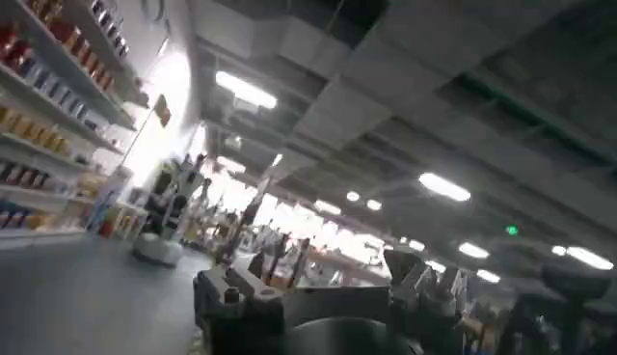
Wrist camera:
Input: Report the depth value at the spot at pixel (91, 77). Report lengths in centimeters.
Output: Around 219.9 centimeters.
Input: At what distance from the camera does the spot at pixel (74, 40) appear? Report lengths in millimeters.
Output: About 1887 millimeters.
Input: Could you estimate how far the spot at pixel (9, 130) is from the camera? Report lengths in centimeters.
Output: Approximately 184.5 centimeters.
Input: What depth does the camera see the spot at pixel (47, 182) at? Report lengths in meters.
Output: Around 2.518 meters.
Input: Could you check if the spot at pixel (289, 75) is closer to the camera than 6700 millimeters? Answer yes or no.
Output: yes
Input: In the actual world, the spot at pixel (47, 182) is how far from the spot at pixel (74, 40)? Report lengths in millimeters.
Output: About 1276 millimeters.
